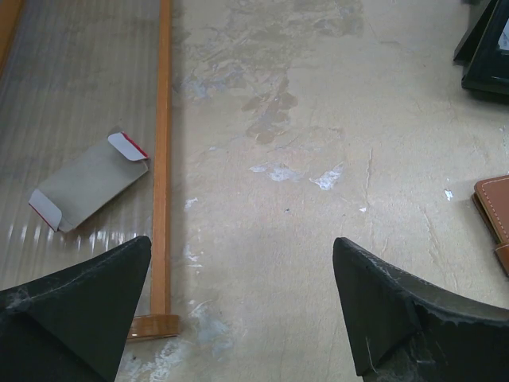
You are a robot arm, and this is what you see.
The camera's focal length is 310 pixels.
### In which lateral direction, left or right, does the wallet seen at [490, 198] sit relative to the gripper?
right

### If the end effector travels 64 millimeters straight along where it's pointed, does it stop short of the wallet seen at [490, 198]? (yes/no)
No.

